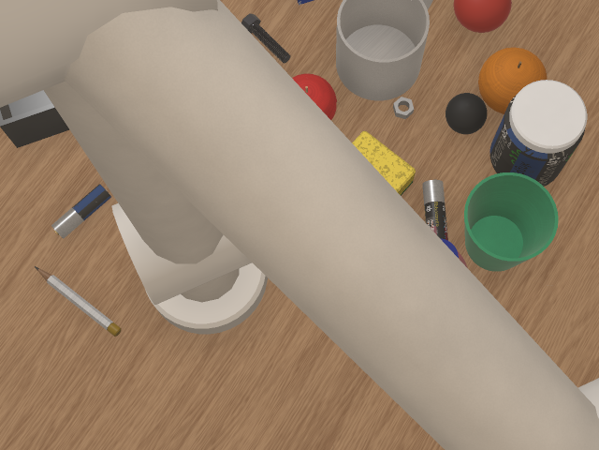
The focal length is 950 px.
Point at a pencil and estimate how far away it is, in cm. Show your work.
Location: (80, 303)
Opposite edges: (34, 266), (119, 333)
Apparent size = √((119 − 34)² + (333 − 266)²) = 108 px
Real size ≈ 11.4 cm
Depth = focal length × real size ÷ apparent size = 950 × 11.4 ÷ 108 = 100.3 cm
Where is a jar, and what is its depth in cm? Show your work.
Location: (539, 131)
Opposite edges: (522, 173), (562, 82)
Apparent size = √((562 − 522)² + (173 − 82)²) = 99 px
Real size ≈ 9.6 cm
Depth = focal length × real size ÷ apparent size = 950 × 9.6 ÷ 99 = 92.1 cm
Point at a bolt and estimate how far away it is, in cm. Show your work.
Location: (265, 37)
Opposite edges: (246, 17), (288, 59)
Apparent size = √((288 − 246)² + (59 − 17)²) = 59 px
Real size ≈ 6.6 cm
Depth = focal length × real size ÷ apparent size = 950 × 6.6 ÷ 59 = 106.3 cm
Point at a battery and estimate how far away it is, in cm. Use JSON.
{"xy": [80, 211], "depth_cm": 96.7}
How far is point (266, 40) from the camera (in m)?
1.026
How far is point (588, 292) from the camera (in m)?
0.948
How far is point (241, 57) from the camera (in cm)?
39.1
